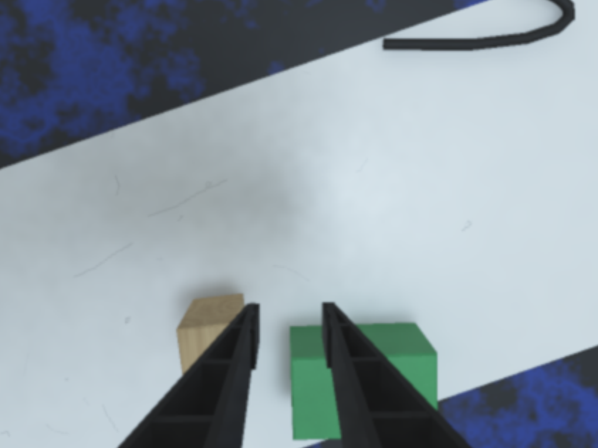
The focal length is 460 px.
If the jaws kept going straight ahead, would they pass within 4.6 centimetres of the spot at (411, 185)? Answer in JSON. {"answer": false}
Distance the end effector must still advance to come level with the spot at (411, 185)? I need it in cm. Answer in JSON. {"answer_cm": 10.7}
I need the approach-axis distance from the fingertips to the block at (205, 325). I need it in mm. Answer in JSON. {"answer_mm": 62}
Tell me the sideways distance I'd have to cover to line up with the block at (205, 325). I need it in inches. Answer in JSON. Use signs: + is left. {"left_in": 1.6}
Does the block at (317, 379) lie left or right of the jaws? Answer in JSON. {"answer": "right"}
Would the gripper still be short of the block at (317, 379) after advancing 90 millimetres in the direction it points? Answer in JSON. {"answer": false}
